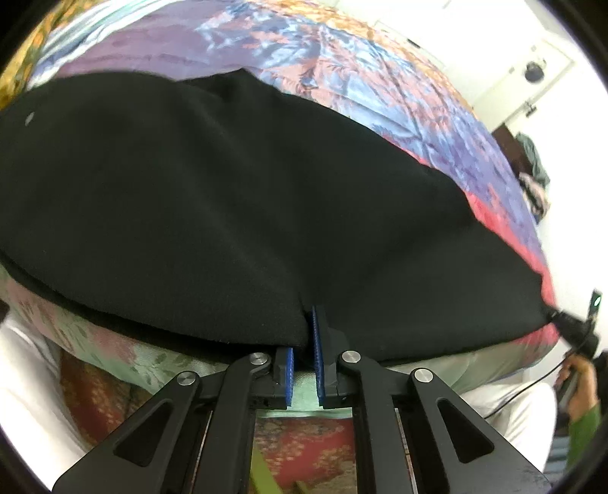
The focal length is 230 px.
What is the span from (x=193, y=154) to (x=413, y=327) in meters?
0.197

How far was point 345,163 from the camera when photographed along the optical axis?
0.186 metres

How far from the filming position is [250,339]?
0.105m

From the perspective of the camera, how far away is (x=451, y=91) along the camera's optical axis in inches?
28.11

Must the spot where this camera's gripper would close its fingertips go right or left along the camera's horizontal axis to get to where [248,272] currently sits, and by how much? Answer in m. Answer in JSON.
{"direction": "left", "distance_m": 0.029}

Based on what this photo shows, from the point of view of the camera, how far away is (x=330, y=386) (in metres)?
0.068

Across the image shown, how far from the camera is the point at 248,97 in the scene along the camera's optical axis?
0.178m

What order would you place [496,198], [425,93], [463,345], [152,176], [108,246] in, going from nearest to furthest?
[108,246] → [152,176] → [463,345] → [496,198] → [425,93]

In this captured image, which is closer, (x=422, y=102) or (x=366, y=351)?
(x=366, y=351)

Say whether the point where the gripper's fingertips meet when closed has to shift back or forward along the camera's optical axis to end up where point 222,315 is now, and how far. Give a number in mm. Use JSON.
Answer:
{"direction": "back", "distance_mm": 25}

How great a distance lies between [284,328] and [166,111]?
19.5 cm

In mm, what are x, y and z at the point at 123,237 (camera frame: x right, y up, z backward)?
(-100, 8, -103)

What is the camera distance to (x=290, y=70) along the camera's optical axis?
0.880 ft

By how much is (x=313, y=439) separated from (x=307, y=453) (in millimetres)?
50

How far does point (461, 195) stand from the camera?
24.2 centimetres

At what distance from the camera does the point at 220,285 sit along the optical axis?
0.113 meters

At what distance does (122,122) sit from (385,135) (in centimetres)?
30.5

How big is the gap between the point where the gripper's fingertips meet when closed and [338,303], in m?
0.024

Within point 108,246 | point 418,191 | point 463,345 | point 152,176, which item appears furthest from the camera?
point 418,191

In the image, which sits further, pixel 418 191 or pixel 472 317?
pixel 418 191

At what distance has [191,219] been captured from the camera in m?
0.123

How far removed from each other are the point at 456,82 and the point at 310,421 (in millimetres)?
3252

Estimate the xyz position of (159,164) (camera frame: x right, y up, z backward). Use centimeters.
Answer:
(-9.6, 5.9, -12.9)

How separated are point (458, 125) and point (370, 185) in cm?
52.4

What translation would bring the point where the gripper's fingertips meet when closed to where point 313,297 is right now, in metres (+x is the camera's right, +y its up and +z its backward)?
(0.007, 0.008, -0.005)

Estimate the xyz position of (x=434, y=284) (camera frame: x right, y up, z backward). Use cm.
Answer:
(11.1, -2.7, -17.3)

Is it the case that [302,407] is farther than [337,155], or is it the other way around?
[337,155]
